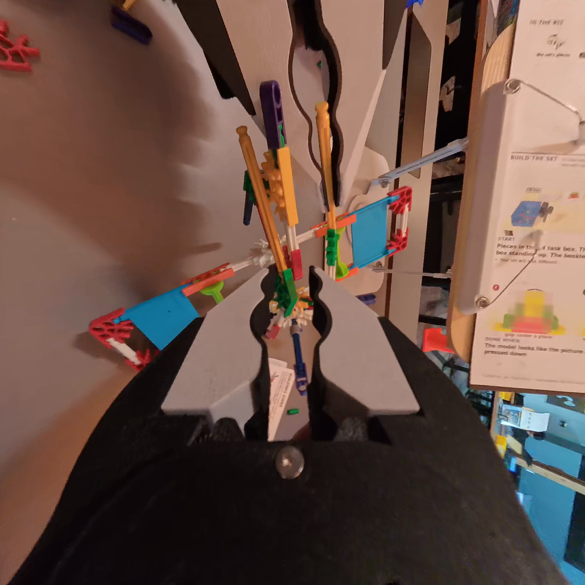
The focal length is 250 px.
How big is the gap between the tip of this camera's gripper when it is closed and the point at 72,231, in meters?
0.151

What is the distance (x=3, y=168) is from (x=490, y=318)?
1.309 feet

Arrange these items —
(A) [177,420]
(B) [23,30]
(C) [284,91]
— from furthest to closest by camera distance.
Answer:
(B) [23,30], (C) [284,91], (A) [177,420]

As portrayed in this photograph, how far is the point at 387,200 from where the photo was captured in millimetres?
209

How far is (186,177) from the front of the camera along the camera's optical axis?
0.686 ft

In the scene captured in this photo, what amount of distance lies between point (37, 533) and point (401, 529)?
0.263 meters

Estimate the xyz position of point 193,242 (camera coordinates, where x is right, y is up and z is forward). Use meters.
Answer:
(-0.089, 0.044, 0.219)

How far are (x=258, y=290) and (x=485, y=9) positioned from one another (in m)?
2.130

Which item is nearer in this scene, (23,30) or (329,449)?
(329,449)

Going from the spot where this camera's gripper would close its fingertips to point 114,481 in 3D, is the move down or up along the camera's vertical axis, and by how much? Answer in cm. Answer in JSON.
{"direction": "down", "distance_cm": 5.3}

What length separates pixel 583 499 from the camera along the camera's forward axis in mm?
4059

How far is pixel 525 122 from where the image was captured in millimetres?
231

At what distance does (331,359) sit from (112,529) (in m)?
0.058

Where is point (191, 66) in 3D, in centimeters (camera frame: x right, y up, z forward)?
(-8.3, 18.6, 20.2)

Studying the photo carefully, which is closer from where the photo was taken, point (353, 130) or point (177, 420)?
point (177, 420)

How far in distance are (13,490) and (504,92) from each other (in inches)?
18.74

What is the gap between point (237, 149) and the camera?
0.238 meters

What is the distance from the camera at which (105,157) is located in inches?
6.77

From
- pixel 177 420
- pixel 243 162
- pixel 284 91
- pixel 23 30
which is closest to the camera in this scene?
pixel 177 420

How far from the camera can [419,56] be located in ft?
1.507

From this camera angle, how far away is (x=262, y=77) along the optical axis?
104mm

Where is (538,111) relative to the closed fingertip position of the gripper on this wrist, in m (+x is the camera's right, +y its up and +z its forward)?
(0.230, 0.155, 0.077)

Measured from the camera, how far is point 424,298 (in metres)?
3.008

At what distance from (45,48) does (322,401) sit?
0.250 meters

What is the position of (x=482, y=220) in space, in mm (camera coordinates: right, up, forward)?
(178, 67, 230)

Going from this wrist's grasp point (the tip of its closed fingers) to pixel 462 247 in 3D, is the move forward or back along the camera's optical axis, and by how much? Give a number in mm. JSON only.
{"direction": "forward", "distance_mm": 98}
